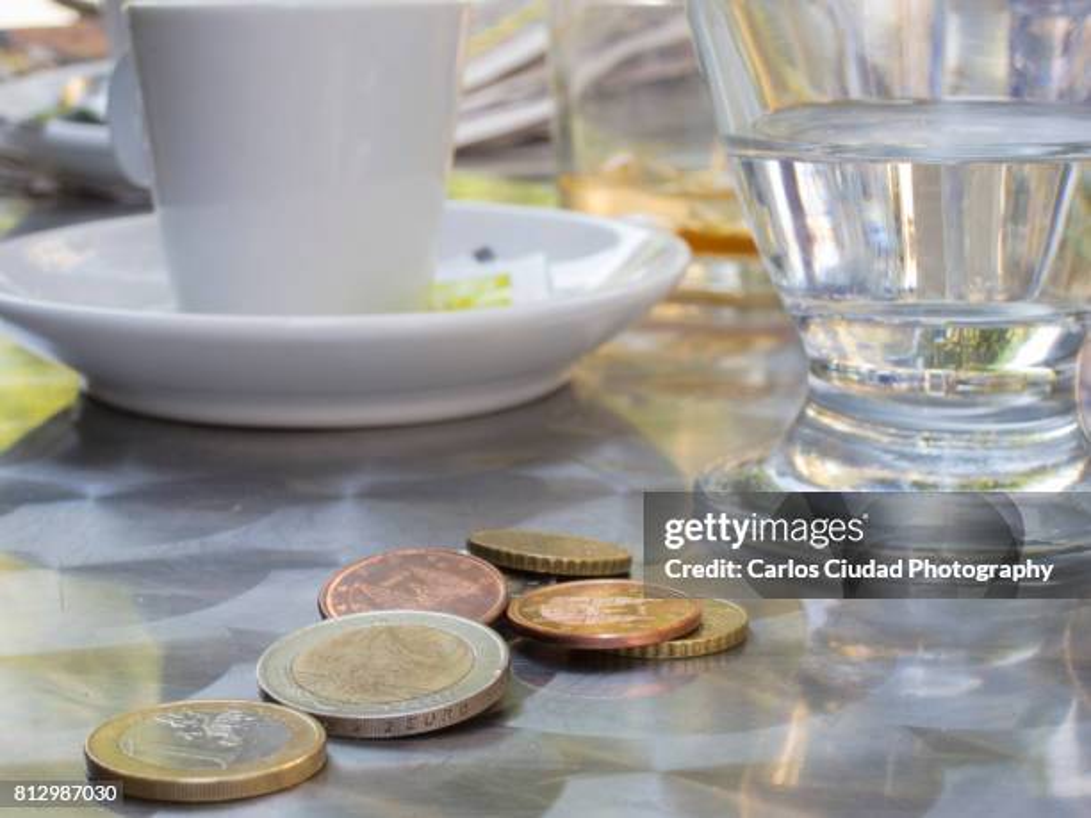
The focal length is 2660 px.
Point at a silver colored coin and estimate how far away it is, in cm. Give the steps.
Pixel: (387, 672)
Endpoints: (257, 676), (508, 669)
Apparent size = √((508 - 257)² + (676 - 669)²) = 251 px
Real size ≈ 2.6 cm
Depth = focal length × real size / apparent size = 2660 × 2.6 / 251 = 27.6 cm
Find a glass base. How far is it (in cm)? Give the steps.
Pixel: (911, 458)
Endpoints: (701, 480), (1090, 455)
Apparent size = √((1090 - 701)² + (480 - 455)²) = 390 px
Real size ≈ 5.0 cm
Depth = focal length × real size / apparent size = 2660 × 5.0 / 390 = 34.1 cm
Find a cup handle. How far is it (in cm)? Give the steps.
Pixel: (129, 123)
Endpoints: (120, 59), (138, 186)
Apparent size = √((138 - 120)² + (186 - 59)²) = 128 px
Real size ≈ 2.4 cm
Depth = focal length × real size / apparent size = 2660 × 2.4 / 128 = 49.9 cm
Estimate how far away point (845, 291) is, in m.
0.34
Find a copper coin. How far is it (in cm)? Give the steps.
Pixel: (605, 613)
Endpoints: (508, 613), (699, 615)
Apparent size = √((699 - 508)² + (615 - 613)²) = 191 px
Real size ≈ 2.1 cm
Depth = focal length × real size / apparent size = 2660 × 2.1 / 191 = 29.2 cm
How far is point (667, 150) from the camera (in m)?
0.53
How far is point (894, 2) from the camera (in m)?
0.33
